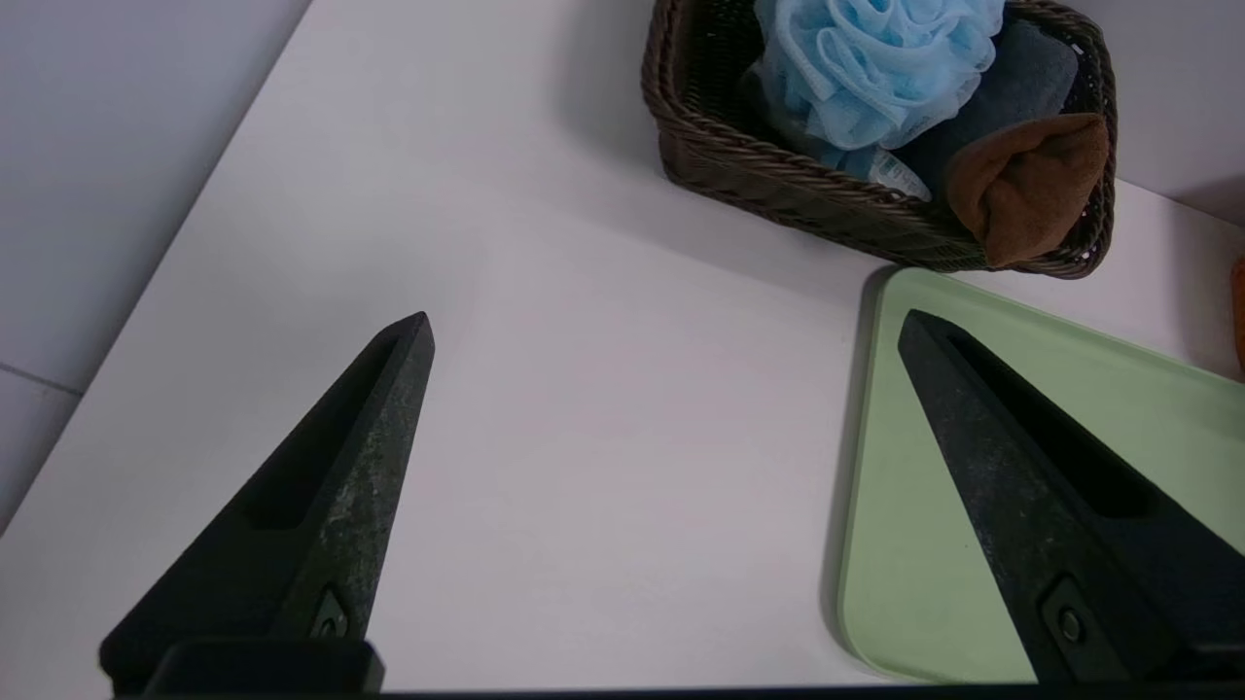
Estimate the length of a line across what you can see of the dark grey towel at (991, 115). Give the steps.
True size ~ 12.7 cm
Opposite edges: (928, 186), (1059, 40)
Apparent size = sqrt((1059 - 928)**2 + (186 - 40)**2) = 196 px
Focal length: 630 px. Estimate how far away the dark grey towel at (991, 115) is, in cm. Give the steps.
Depth = focal length * true size / apparent size = 630 * 12.7 / 196 = 40.8 cm
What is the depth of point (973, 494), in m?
0.100
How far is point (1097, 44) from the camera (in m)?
0.420
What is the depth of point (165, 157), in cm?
35.1
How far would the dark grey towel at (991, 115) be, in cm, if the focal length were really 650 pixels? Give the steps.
Depth = focal length * true size / apparent size = 650 * 12.7 / 196 = 42.1 cm
